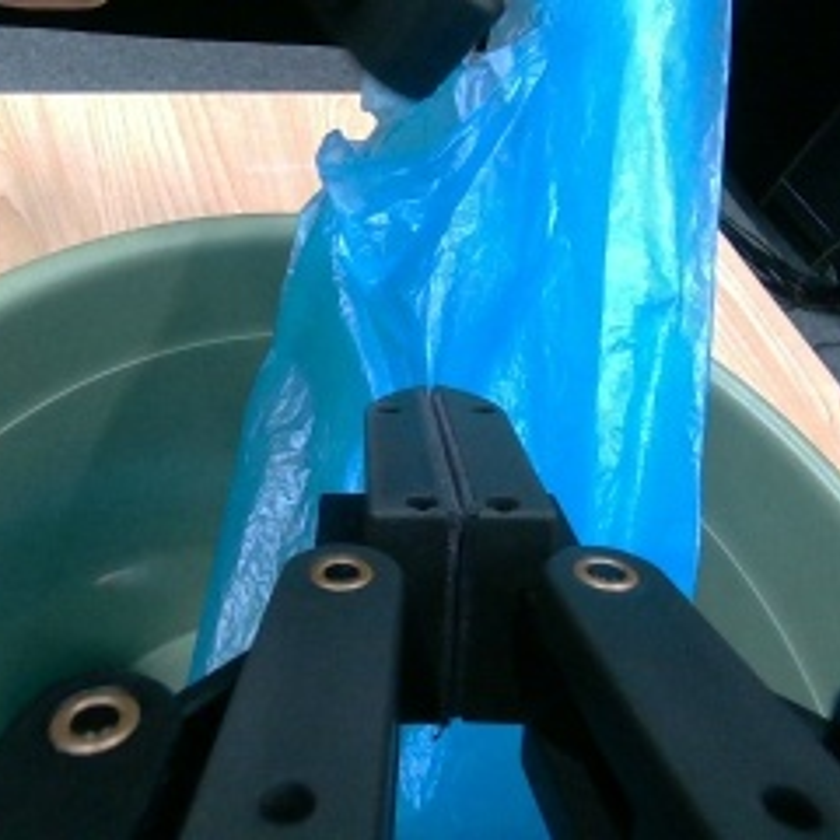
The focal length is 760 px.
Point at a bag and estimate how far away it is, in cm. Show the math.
Pixel: (558, 229)
Endpoints: (279, 325), (705, 349)
Size in pixels = √((705 − 279)² + (349 − 325)²) = 427 px
True size ≈ 7.9 cm
Distance = focal length × true size / size in pixels = 760 × 7.9 / 427 = 14.1 cm
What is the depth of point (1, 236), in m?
0.408
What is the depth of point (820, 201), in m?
1.388
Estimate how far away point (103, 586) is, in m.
0.215
